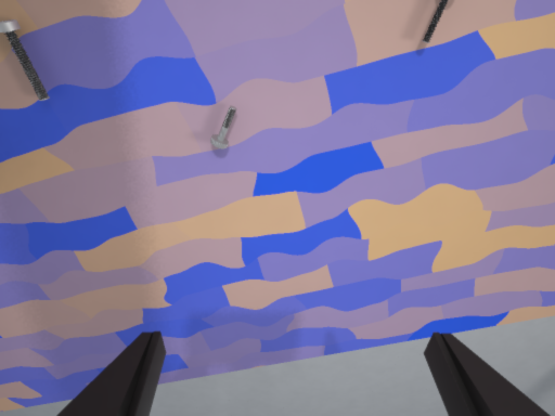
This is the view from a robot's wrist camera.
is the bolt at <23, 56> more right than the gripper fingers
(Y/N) N
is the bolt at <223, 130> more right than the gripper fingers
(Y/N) N
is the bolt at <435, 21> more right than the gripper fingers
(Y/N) Y
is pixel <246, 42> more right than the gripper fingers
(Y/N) N
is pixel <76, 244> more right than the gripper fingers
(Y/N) N
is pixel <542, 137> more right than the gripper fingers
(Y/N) Y
